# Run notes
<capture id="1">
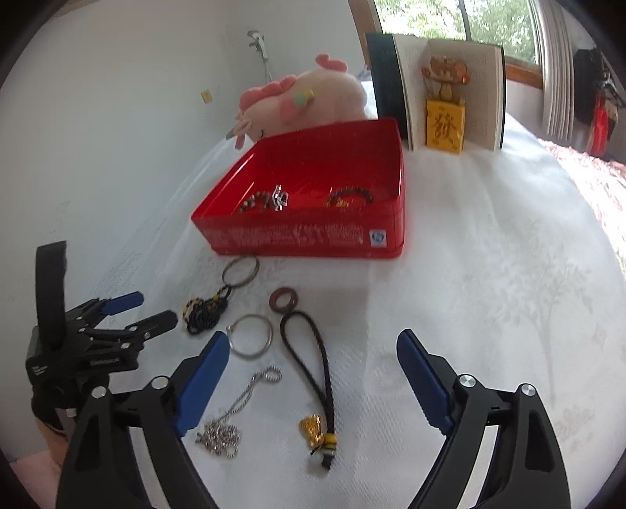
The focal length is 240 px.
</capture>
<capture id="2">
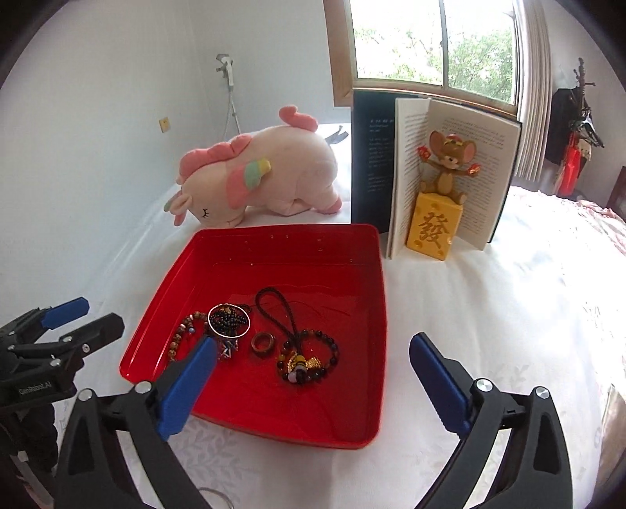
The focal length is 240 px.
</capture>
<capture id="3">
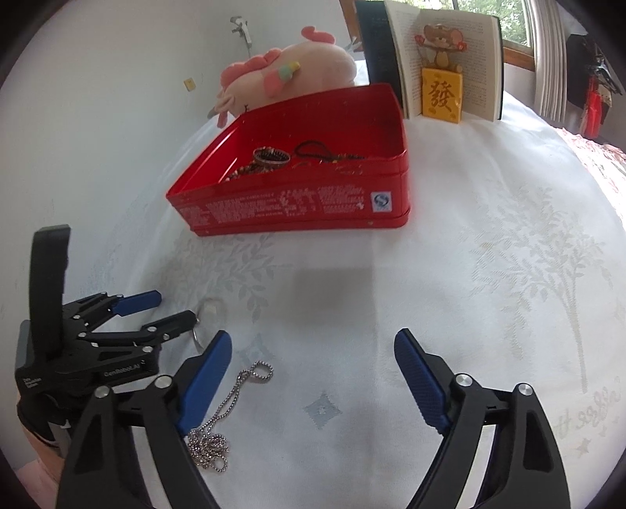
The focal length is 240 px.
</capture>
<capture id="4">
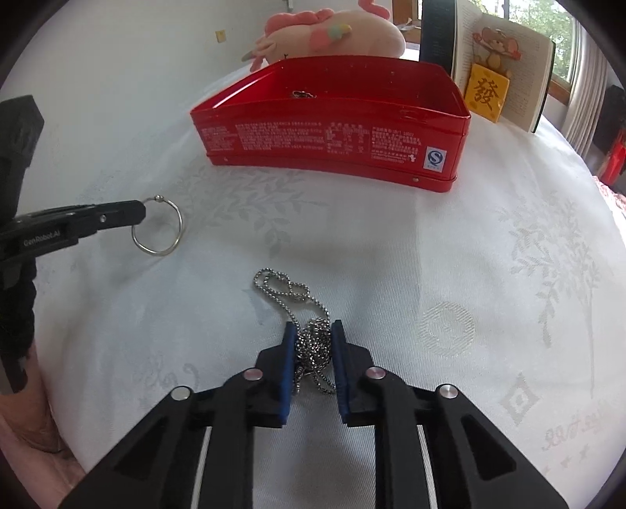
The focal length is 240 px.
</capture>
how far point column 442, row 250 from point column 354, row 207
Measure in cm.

7 cm.

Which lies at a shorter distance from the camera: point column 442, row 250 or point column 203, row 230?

Point column 442, row 250.

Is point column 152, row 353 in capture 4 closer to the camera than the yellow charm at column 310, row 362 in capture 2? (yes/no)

Yes.

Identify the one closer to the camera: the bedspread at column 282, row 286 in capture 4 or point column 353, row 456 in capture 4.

Point column 353, row 456 in capture 4.

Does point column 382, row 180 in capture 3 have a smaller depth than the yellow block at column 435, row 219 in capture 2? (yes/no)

Yes.

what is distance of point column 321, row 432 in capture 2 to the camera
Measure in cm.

18 cm.

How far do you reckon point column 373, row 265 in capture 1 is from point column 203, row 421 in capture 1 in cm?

22 cm.

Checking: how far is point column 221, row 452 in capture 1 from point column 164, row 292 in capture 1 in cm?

24 cm.

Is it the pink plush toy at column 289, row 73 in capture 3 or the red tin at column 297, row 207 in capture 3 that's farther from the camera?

The pink plush toy.

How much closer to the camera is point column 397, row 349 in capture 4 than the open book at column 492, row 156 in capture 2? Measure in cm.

11 cm.

